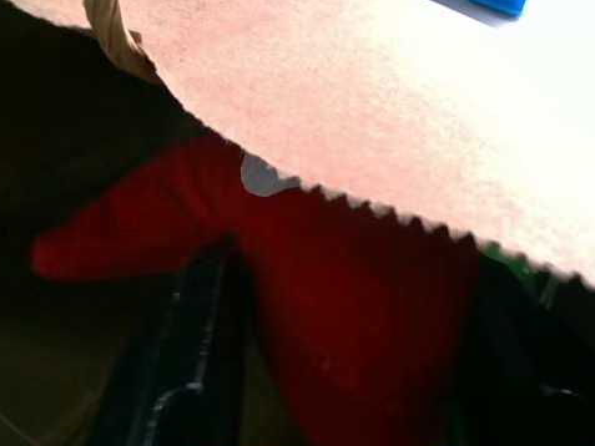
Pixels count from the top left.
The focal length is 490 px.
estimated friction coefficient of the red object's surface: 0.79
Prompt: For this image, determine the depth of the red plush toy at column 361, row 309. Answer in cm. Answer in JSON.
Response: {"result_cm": 7.5}

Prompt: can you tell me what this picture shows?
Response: it's a close view past the serrated edge of a light brown paper bag, with a soft-looking red object and dark shapes in the shadows below.

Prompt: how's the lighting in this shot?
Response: very uneven, bright on top and dark below

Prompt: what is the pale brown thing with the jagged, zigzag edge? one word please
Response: bag

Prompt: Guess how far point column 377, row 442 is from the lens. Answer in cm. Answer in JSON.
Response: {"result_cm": 7.9}

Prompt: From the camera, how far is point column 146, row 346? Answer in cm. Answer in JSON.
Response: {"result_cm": 6.6}

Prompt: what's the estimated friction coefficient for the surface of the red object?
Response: it's estimated at 0.79.

